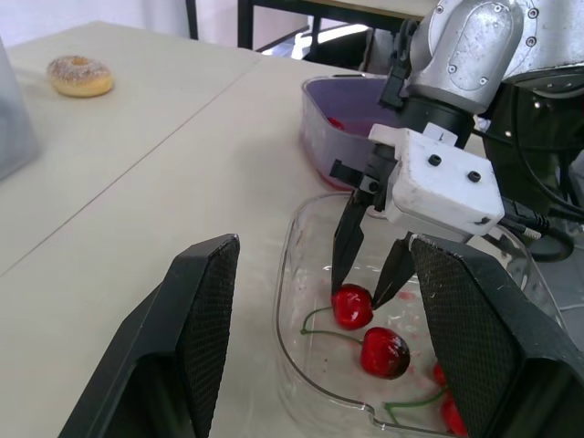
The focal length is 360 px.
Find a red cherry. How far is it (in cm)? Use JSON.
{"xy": [351, 301], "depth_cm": 24.9}
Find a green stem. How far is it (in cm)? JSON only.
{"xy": [305, 330], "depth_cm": 25.4}
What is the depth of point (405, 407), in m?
0.222
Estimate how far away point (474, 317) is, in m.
0.069
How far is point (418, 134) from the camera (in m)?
0.175
